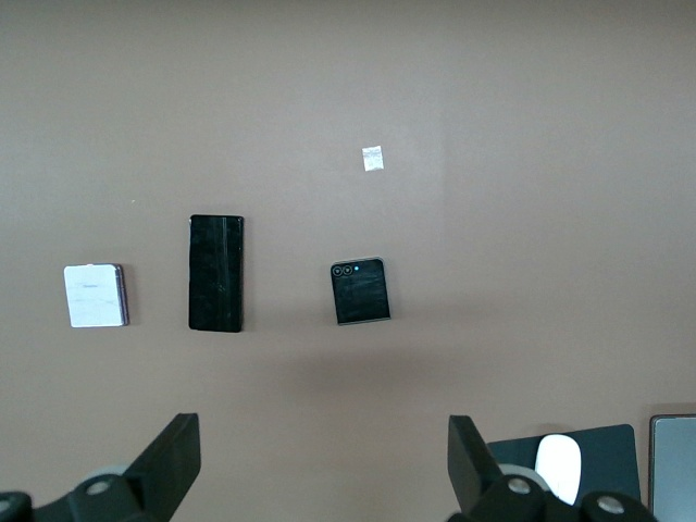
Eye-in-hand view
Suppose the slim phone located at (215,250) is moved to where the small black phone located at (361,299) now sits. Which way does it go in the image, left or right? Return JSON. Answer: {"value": "right"}
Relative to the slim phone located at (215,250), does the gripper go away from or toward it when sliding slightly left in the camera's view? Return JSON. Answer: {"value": "toward"}
